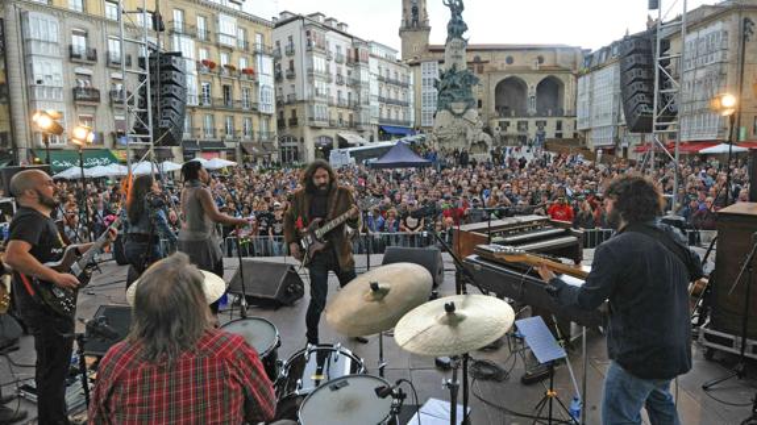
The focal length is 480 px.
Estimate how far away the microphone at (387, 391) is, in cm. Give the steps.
Edges: (374, 391), (401, 390)
Real span across the view ≈ 14.7 cm
Span in the image = √((401 − 374)² + (391 − 390)²) = 27 px
Distance = focal length × real span / span in the image = 480 × 14.7 / 27 = 261.3 cm
